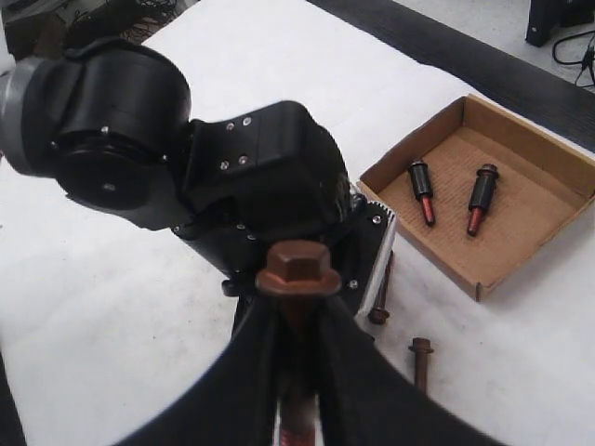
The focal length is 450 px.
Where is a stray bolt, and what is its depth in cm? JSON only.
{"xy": [420, 363], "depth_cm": 37.6}
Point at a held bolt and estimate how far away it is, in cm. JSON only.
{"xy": [297, 271], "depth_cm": 10.7}
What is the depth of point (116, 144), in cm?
21.3
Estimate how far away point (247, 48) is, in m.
0.695
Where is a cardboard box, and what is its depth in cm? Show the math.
Pixel: (418, 240)
Opposite edges: (413, 245), (542, 132)
Apparent span = sqrt((542 - 413)**2 + (245 - 132)**2) = 171 px
Physical span ~ 15.9 cm
Distance from the camera = focal length * physical span / apparent span = 450 * 15.9 / 171 = 41.8 cm
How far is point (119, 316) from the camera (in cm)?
49.9
